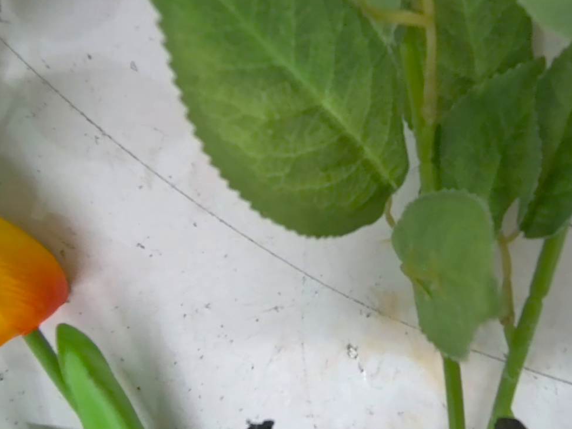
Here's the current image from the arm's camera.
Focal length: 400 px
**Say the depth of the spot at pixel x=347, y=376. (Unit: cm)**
around 13.4 cm

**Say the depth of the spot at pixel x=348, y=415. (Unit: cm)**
around 13.6 cm

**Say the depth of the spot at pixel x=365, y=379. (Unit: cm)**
around 13.2 cm

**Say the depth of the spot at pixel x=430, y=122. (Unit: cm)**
around 9.8 cm

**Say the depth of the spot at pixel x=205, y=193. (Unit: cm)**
around 14.4 cm

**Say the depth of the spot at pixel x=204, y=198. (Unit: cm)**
around 14.5 cm

